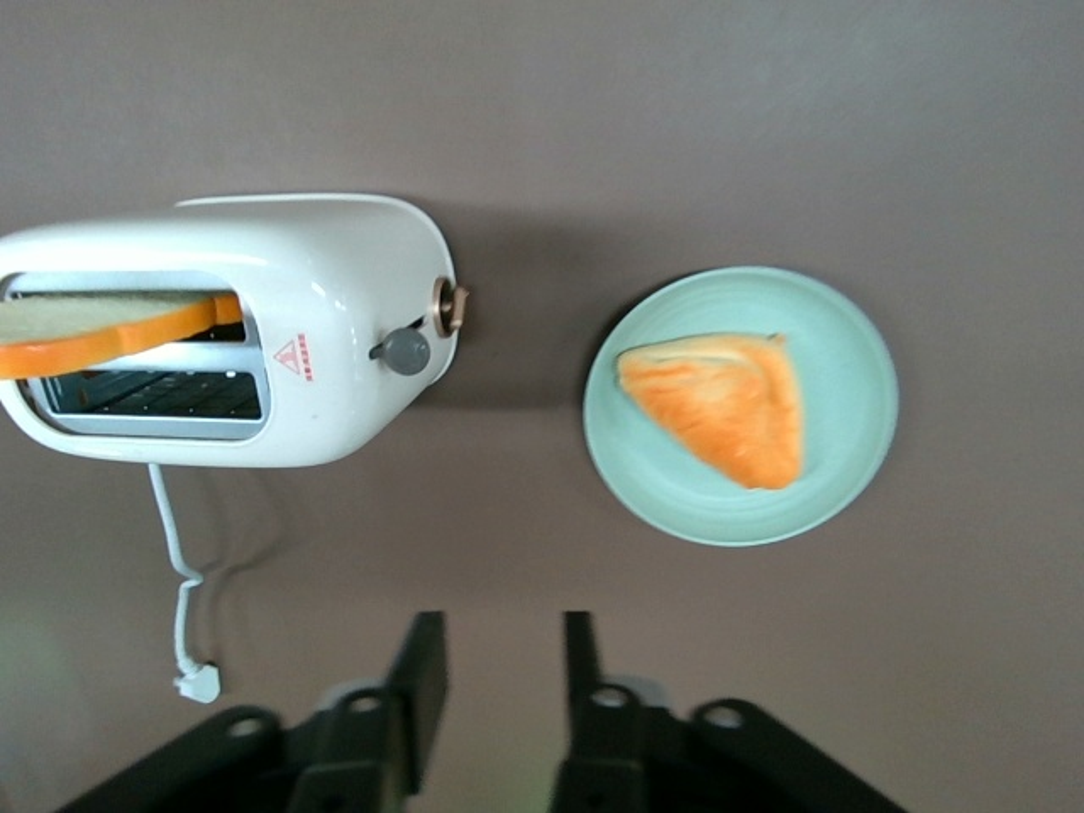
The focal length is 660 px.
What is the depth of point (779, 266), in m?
0.421
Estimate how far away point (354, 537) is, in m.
0.552
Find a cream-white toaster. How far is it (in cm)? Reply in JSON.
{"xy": [337, 254], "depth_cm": 32.0}
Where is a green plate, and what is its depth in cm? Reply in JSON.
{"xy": [849, 337], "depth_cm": 42.1}
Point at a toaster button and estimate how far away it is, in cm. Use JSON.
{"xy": [407, 351], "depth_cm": 32.4}
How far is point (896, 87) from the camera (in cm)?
37.6
